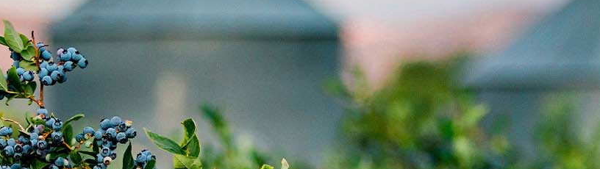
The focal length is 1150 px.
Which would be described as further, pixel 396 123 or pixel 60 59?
pixel 396 123

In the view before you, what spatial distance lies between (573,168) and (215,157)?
1217 mm

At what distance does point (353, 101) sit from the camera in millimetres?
4537

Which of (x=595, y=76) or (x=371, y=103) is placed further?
(x=595, y=76)

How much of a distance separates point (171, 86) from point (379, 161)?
12.2m

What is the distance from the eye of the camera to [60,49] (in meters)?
1.82

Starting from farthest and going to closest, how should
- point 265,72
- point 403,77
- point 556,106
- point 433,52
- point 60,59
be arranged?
1. point 433,52
2. point 403,77
3. point 265,72
4. point 556,106
5. point 60,59

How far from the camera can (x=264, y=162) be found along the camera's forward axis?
3491 mm

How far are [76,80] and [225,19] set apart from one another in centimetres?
228

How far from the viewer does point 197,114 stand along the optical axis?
628 inches

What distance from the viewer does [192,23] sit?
55.4ft

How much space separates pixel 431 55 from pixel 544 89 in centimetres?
4202

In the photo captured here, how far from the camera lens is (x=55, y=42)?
54.0ft

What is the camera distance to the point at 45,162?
1.83m

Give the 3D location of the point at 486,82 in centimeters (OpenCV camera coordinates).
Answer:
(337, -3, 2060)

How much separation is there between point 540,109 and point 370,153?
1510 cm

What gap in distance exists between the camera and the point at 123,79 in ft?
55.0

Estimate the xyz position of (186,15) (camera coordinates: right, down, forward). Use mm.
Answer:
(-1658, -1021, 17008)

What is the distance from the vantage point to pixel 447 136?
3.87m

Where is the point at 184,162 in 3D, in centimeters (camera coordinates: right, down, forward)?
(-18, 13, 186)

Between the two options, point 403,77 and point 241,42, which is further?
point 403,77

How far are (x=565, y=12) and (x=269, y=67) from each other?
7164 millimetres

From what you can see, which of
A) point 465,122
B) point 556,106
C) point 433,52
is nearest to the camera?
point 465,122
